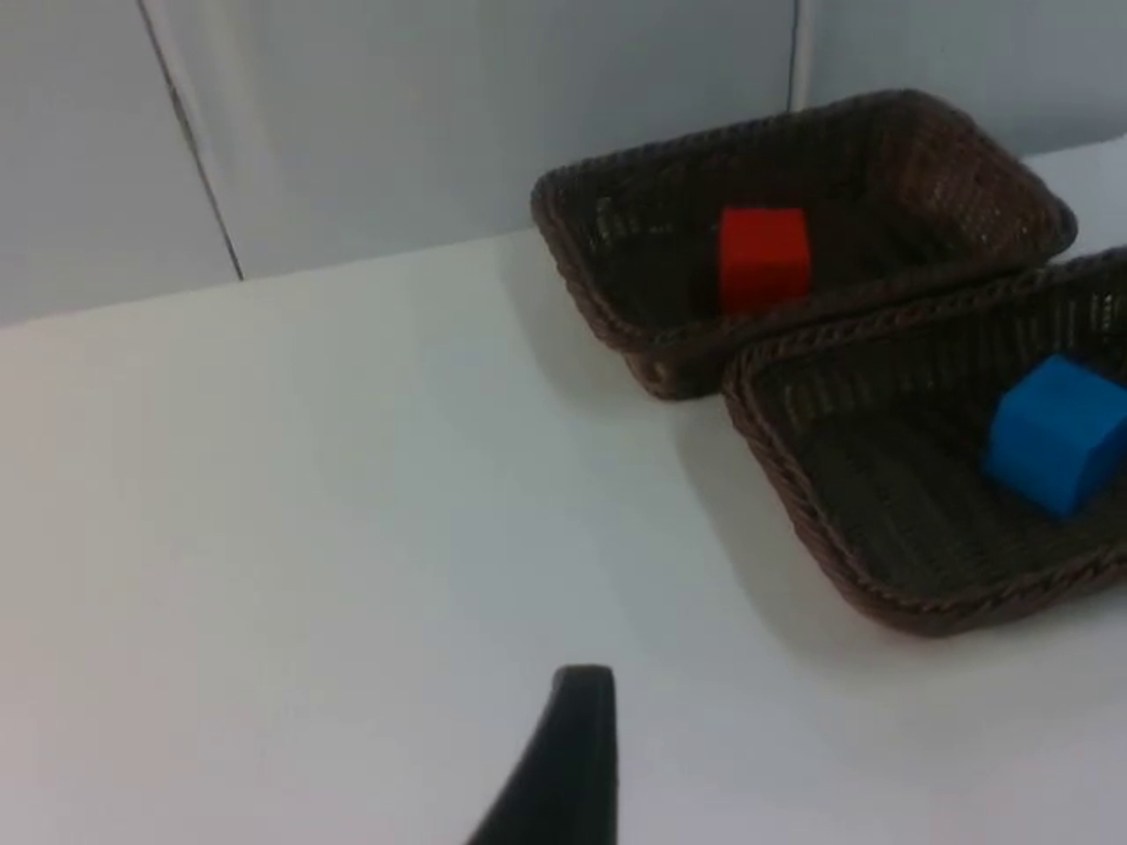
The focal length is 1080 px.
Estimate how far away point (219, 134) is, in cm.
68.4
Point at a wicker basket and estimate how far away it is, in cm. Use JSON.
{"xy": [918, 203], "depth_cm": 73.0}
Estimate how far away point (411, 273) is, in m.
0.751
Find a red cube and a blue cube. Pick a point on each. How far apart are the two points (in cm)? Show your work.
Red cube: at (765, 242), depth ≈ 63.2 cm
Blue cube: at (1059, 432), depth ≈ 51.9 cm
Offset in the image plane ≈ 16.4 cm
Depth offset = 63.2 − 51.9 = 11.3 cm
Straight-line distance = √(offset in the image plane² + depth offset²) = √(16.4² + 11.3²) = 19.9 cm
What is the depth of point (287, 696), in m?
0.520
